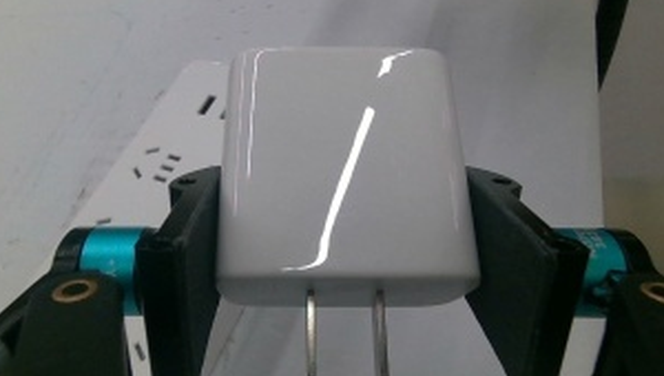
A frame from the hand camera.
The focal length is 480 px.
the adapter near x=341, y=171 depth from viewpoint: 0.098 m
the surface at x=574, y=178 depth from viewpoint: 0.216 m
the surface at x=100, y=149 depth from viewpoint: 0.284 m
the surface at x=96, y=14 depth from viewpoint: 0.369 m
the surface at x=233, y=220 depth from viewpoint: 0.093 m
